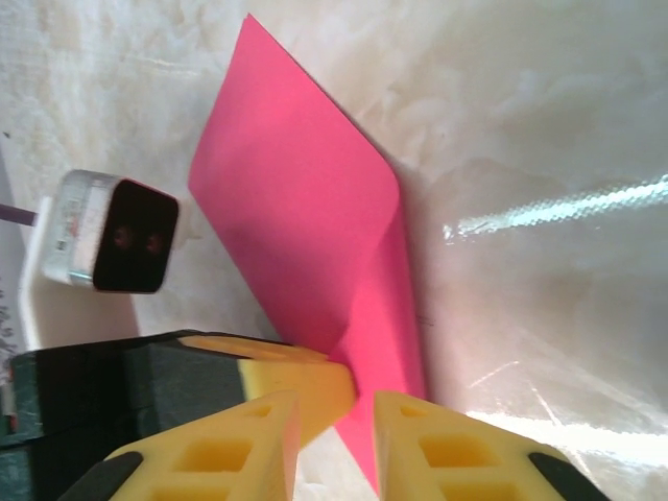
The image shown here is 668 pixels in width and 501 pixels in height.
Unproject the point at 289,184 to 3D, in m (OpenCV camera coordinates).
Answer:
(-0.018, -0.029, 0.168)

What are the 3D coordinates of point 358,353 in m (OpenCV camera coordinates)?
(0.009, 0.036, 0.149)

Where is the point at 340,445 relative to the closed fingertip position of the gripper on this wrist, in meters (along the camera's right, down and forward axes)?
(0.002, 0.045, 0.080)

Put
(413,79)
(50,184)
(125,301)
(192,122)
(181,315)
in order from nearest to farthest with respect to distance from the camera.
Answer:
(413,79), (125,301), (192,122), (181,315), (50,184)

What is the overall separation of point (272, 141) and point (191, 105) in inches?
2.75

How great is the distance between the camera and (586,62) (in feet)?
0.303

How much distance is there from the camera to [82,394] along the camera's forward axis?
0.392ft

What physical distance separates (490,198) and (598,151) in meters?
0.028

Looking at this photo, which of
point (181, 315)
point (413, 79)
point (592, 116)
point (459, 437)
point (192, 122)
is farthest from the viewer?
point (181, 315)

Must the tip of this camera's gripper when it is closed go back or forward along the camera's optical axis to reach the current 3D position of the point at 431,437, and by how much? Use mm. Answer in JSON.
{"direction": "back", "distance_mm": 24}

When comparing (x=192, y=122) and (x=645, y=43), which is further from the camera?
(x=192, y=122)

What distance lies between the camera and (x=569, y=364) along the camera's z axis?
0.106 m

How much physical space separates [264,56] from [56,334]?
12.9 cm

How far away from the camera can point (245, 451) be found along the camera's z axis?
0.229 ft

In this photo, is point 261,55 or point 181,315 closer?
point 261,55

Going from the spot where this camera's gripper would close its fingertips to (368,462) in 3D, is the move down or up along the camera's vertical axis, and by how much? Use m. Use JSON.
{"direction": "down", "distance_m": 0.044}

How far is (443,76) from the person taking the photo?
11.6 centimetres

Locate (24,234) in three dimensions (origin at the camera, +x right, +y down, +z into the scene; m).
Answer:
(-0.456, -0.030, 0.598)

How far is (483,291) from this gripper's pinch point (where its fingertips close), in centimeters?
5.5

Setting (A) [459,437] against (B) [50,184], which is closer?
(A) [459,437]

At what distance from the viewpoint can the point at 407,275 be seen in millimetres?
134

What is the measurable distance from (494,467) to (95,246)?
129 millimetres

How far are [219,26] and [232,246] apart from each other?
0.101 meters

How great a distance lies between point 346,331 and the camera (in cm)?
15.6

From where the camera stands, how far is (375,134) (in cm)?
13.6

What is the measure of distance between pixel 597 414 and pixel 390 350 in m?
0.060

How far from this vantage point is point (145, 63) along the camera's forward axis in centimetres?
23.8
